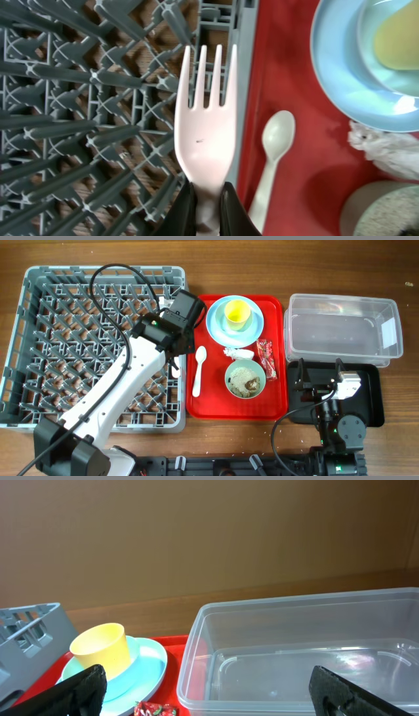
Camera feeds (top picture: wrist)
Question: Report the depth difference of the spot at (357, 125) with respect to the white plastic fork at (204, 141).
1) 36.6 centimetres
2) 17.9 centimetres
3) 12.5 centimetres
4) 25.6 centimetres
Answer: 3)

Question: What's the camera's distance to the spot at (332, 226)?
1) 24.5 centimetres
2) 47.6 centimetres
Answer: 1)

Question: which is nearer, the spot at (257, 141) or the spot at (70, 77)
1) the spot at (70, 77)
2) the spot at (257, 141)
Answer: 1)

